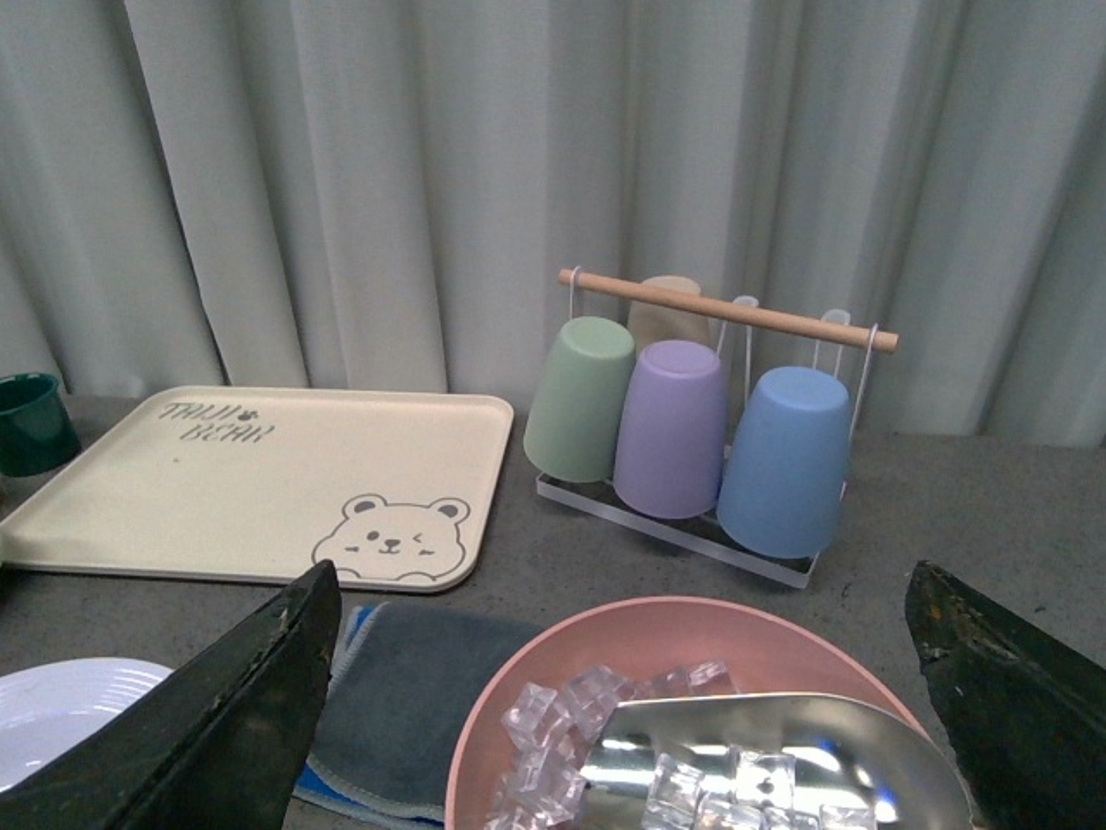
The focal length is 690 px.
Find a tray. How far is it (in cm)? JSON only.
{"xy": [220, 483], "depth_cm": 59.7}
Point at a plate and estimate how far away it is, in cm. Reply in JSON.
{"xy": [56, 704], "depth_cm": 38.7}
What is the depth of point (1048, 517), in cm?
56.2
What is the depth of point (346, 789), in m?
0.353
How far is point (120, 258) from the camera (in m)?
0.638
